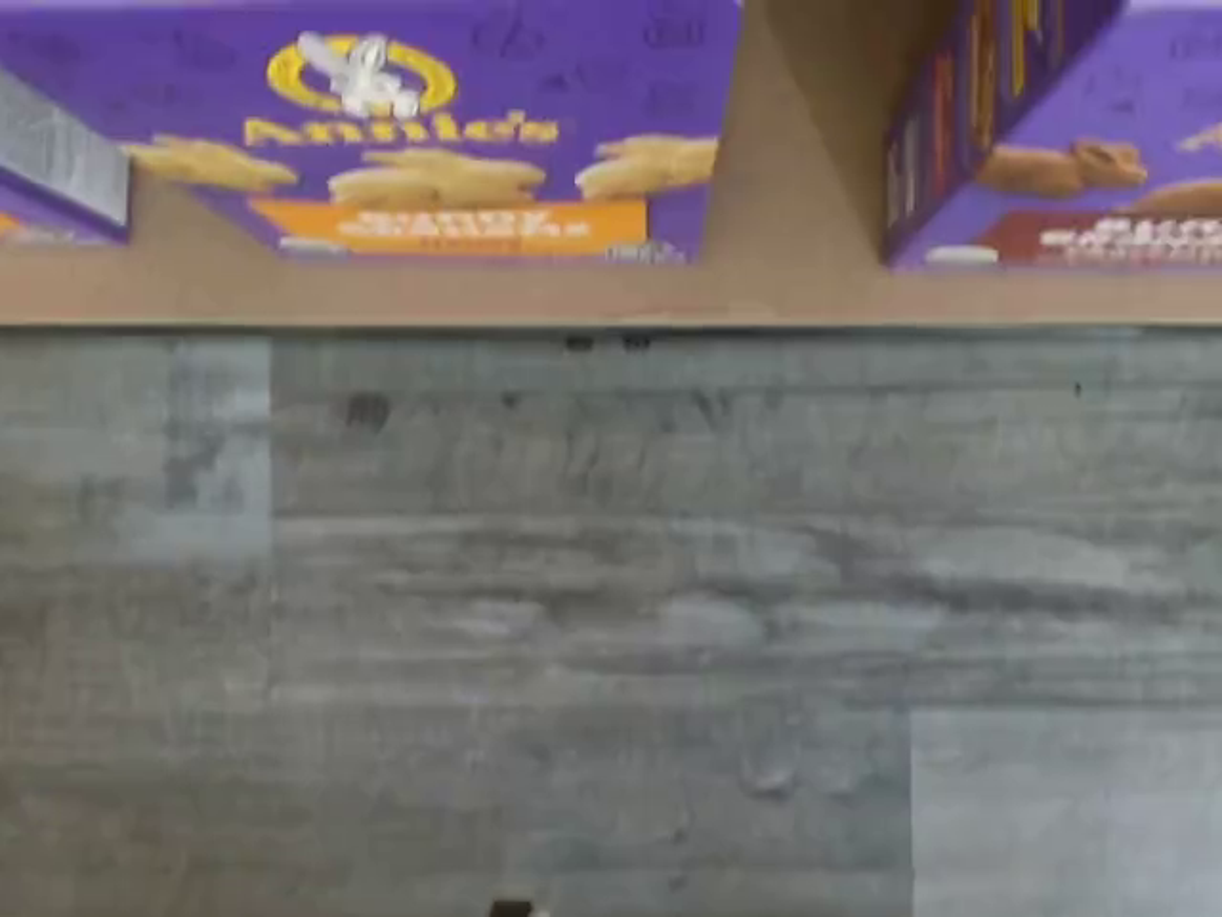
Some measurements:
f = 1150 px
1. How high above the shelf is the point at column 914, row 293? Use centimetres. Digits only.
0.0
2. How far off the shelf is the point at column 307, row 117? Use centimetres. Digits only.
15.1
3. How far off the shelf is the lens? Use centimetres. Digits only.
38.5
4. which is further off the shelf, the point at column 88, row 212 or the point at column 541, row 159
point at column 541, row 159
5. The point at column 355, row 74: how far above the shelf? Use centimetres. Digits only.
17.3
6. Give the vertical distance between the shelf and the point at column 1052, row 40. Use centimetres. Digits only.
16.4
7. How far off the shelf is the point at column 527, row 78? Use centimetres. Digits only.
16.8
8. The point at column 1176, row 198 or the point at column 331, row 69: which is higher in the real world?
point at column 331, row 69
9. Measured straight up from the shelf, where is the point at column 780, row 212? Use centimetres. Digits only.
0.0
